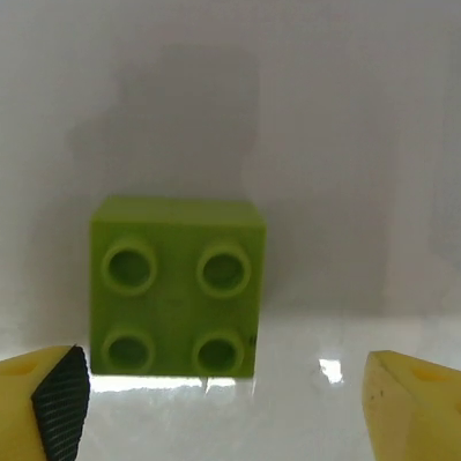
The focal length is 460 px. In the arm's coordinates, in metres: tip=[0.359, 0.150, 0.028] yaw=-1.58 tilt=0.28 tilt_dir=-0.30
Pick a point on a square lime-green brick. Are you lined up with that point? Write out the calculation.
Square lime-green brick: at (178, 287)
Going straight down, the gripper lands at: (225, 369)
Gap right in the image ~ -0.009 m
Gap up in the image ~ 0.021 m
Image right, in the arm's axes = (cos(yaw), sin(yaw)) = (cos(-1.58), sin(-1.58)) = (-0.009, -1.000)
Image up, in the arm's axes = (-sin(yaw), cos(yaw)) = (1.000, -0.009)
Move = gap right * image right + gap up * image up = -0.009 * (-0.009, -1.000) + 0.021 * (1.000, -0.009) = (0.021, 0.009) m
New position = tip + move = (0.359, 0.150) + (0.021, 0.009) = (0.380, 0.159) m
Length of the move = sqrt(0.021**2 + 0.009**2) = 0.023 m
Lined up (within 0.02 m)? 0.023 >= 0.02, so no
